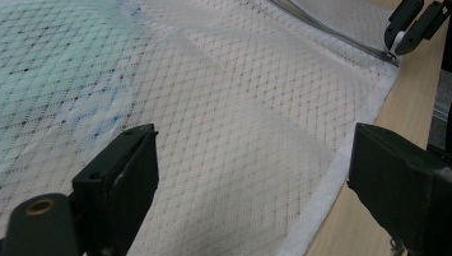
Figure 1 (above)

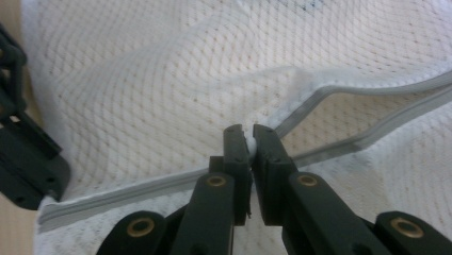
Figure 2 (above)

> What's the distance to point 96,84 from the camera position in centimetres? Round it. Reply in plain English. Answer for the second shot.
The depth is 15 cm.
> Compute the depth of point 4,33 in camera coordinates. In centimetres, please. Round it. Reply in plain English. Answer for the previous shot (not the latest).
Around 18 cm.
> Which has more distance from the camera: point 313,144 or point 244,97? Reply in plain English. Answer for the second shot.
That would be point 244,97.
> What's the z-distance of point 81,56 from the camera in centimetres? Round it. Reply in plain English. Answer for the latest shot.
It's 16 cm away.
